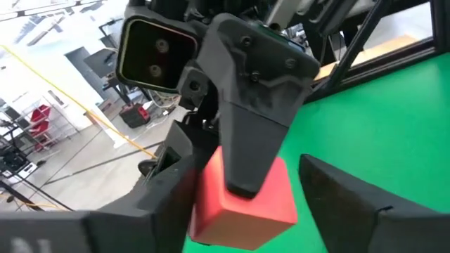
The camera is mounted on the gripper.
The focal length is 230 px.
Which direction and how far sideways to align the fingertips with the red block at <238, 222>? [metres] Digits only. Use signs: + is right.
-0.006
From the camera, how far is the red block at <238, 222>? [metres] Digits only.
0.074
